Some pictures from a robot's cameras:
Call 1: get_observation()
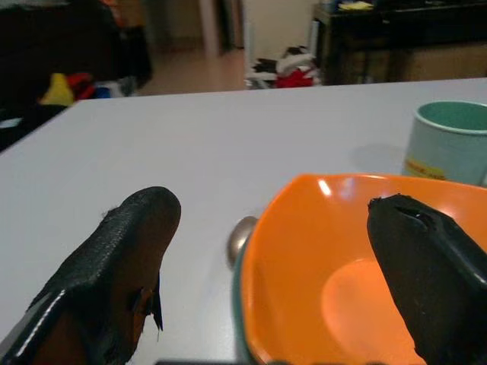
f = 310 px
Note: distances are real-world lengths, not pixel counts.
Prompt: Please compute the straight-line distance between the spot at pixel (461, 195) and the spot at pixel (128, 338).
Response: 25.0 cm

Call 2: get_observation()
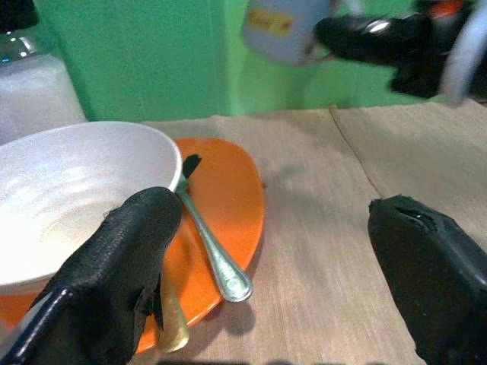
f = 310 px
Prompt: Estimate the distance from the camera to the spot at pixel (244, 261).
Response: 21.8 cm

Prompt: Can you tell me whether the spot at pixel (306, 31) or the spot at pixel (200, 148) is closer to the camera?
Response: the spot at pixel (306, 31)

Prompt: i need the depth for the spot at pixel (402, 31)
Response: 16.4 cm

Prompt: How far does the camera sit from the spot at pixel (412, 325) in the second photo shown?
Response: 7.9 cm

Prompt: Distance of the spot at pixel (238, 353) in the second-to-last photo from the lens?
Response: 20.7 cm

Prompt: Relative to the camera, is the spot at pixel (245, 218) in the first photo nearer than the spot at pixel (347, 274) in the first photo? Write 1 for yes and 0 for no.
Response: 0

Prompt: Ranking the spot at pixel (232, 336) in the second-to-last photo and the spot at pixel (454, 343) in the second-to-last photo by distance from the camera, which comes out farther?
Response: the spot at pixel (232, 336) in the second-to-last photo

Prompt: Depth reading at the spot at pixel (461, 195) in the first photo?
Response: 23.1 cm

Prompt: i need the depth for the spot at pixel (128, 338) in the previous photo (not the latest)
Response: 6.8 cm

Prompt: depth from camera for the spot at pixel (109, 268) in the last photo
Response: 6.2 cm

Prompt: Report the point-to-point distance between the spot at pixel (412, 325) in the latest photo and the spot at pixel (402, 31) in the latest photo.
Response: 15.0 cm

